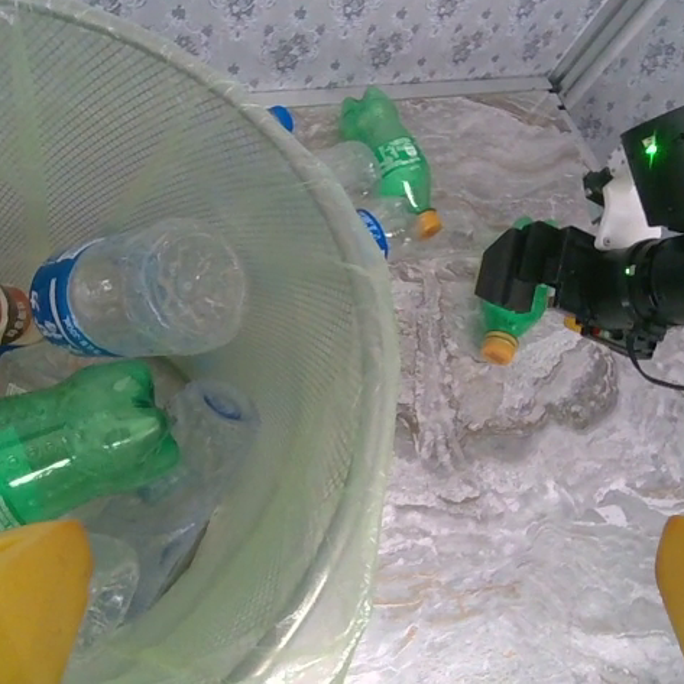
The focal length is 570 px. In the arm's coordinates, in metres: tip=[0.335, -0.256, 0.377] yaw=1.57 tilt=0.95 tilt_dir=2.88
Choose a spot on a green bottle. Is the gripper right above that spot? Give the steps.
Green bottle: pixel (38, 460)
Going straight down, the gripper lands at: (274, 578)
Error right in the picture ≈ -0.086 m
Error up in the picture ≈ 0.048 m
Picture right, in the arm's axes = (cos(yaw), sin(yaw)) = (cos(1.57), sin(1.57)) = (0.001, 1.000)
Picture up, in the arm's axes = (-sin(yaw), cos(yaw)) = (-1.000, 0.001)
Move = error right · picture right + error up · picture up = -0.086 · (0.001, 1.000) + 0.048 · (-1.000, 0.001) = (-0.048, -0.086) m
Target = tip + move = (0.335, -0.256) + (-0.048, -0.086) = (0.287, -0.342) m
Distance to move = √((-0.048)² + (-0.086)²) = 0.098 m
Lined up (within 0.02 m)? 0.098 ≥ 0.02, so no
